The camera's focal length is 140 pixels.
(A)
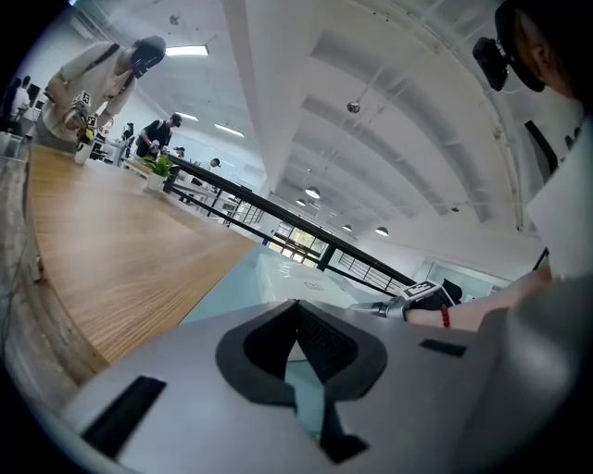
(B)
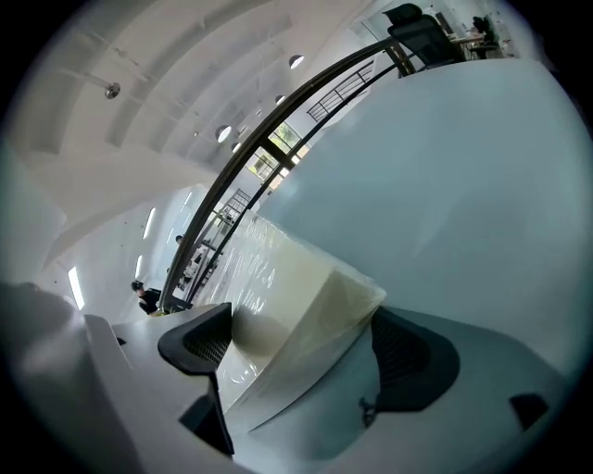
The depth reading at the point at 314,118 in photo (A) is 2.7 m.
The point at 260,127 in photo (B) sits 0.5 m from the camera.
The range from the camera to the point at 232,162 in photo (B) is 0.5 m.
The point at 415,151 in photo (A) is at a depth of 2.1 m.
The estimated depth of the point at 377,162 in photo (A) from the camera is 3.1 m.
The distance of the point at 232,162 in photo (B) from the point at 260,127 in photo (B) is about 0.2 m.
